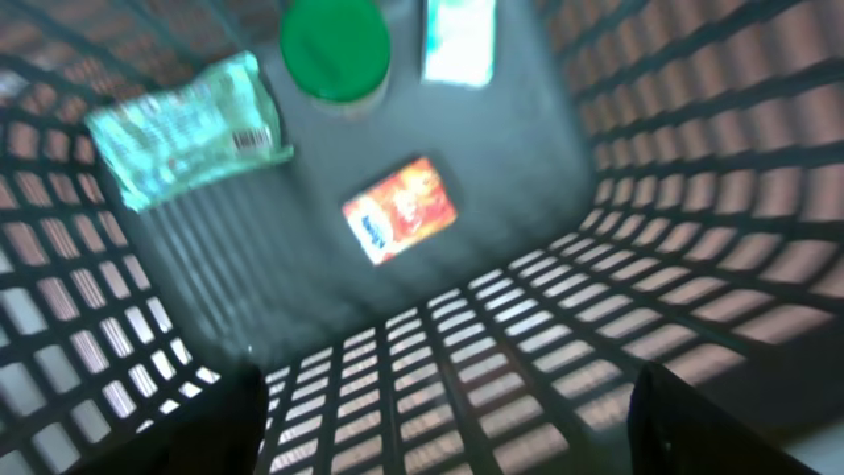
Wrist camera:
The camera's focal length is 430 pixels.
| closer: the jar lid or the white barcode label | The jar lid |
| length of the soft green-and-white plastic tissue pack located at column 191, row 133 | 0.120 m |
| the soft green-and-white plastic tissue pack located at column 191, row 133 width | 0.066 m |
